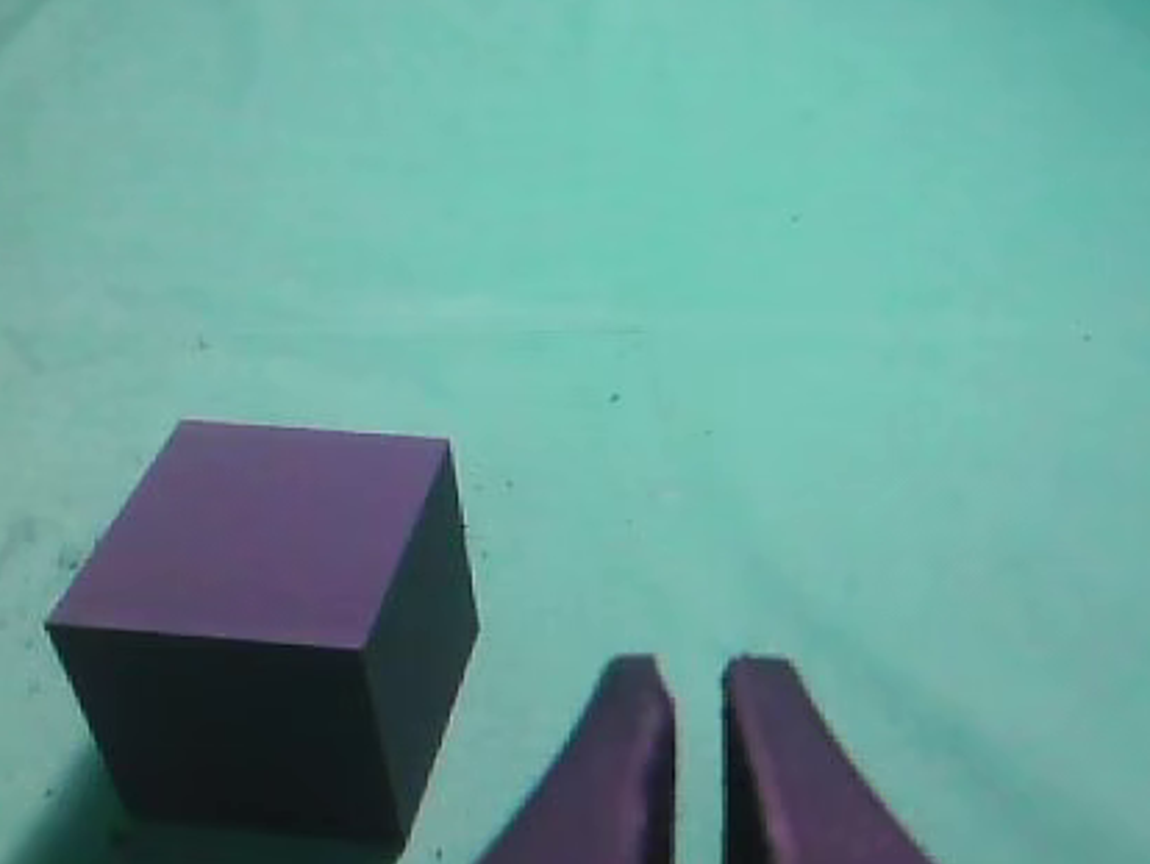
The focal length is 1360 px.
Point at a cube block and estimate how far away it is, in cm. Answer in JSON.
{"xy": [270, 626], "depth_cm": 22.3}
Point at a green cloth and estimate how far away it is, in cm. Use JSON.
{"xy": [970, 298], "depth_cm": 38.8}
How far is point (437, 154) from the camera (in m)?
0.46
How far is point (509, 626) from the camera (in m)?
0.29
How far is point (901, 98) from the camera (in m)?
0.49
